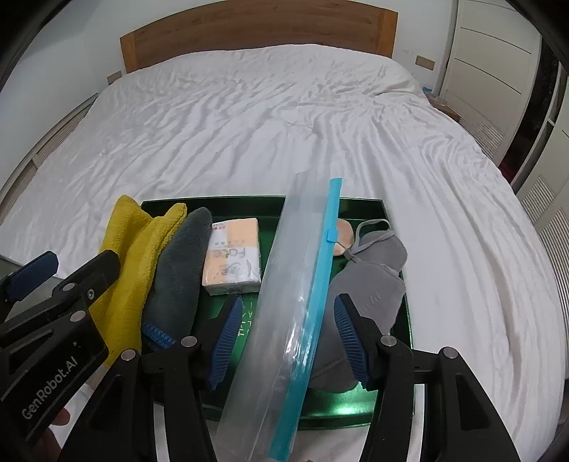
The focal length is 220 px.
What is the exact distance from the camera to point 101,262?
12.5 cm

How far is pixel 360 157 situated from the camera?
1.176 ft

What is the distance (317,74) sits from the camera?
744 mm

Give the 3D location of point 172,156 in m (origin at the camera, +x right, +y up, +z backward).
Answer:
(-0.222, 0.167, -0.360)

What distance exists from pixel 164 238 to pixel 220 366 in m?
0.169

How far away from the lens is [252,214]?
287 mm

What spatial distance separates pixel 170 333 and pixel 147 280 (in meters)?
0.050

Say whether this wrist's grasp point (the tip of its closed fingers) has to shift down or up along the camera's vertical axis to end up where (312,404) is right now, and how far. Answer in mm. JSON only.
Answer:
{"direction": "down", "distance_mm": 112}

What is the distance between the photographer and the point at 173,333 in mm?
163

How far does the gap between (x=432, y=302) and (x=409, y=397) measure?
0.201 meters

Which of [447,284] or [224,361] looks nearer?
[224,361]

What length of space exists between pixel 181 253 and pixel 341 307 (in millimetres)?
161

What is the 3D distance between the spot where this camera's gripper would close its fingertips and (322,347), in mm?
54

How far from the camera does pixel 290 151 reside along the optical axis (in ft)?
1.181

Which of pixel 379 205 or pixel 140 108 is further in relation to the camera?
pixel 140 108

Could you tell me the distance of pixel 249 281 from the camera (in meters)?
0.208

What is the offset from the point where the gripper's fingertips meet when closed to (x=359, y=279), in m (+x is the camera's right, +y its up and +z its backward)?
(0.066, 0.003, -0.064)

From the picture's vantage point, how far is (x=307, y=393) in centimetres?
16.7

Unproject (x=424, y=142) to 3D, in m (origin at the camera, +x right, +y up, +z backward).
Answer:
(0.348, 0.255, -0.436)

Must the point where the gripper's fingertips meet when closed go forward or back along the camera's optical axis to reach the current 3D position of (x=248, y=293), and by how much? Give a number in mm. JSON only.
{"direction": "forward", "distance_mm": 93}

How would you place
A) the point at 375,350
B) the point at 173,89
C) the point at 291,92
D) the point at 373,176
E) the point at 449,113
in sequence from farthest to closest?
the point at 449,113 → the point at 173,89 → the point at 291,92 → the point at 373,176 → the point at 375,350

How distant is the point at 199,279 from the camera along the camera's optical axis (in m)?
0.210

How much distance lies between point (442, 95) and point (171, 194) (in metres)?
2.177

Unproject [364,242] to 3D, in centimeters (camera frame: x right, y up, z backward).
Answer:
(8.4, 0.1, -22.8)

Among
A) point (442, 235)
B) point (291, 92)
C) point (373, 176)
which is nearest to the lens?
point (442, 235)

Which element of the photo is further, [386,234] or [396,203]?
[396,203]

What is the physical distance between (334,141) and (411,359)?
0.409 metres
